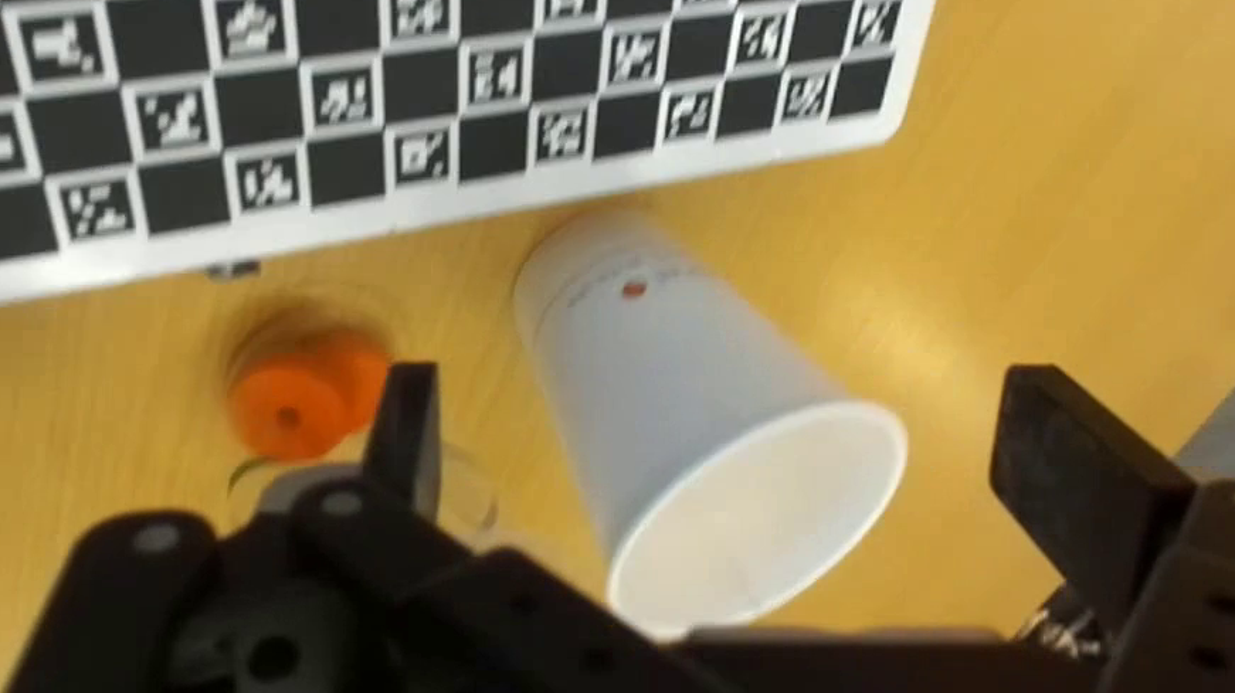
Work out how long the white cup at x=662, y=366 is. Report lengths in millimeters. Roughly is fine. I'd guess 116mm.
